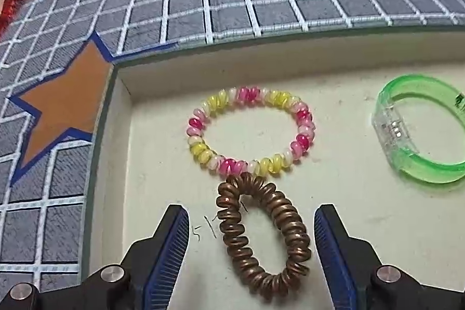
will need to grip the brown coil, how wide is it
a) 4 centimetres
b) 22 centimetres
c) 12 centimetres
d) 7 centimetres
a

